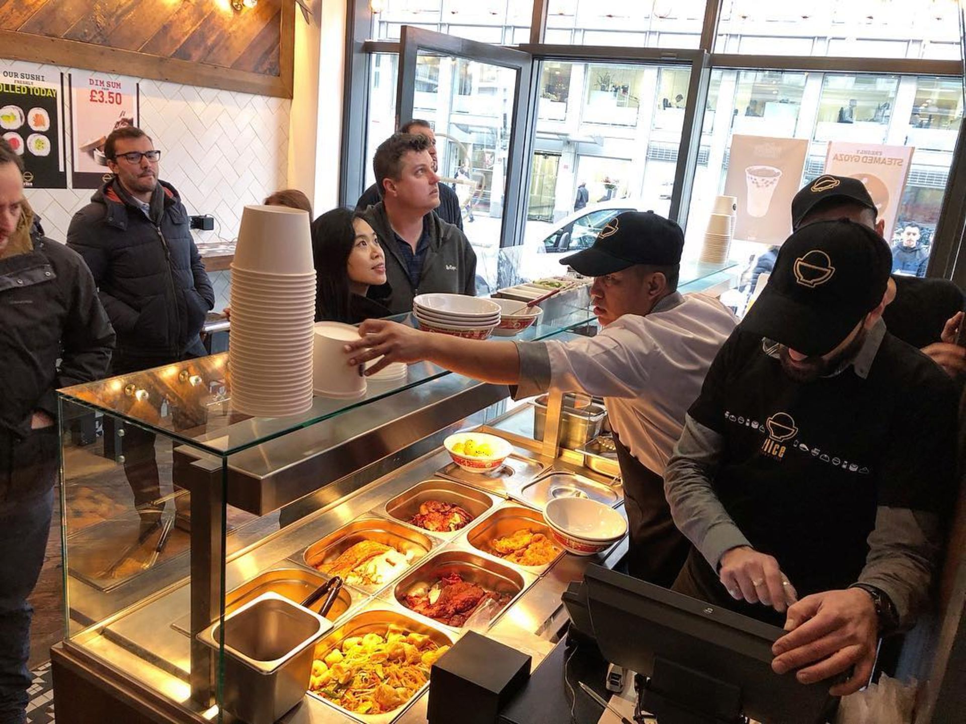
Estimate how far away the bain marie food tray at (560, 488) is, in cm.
250.0
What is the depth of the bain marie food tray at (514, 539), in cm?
233.2
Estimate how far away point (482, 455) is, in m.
2.598
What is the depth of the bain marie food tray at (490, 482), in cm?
254.1
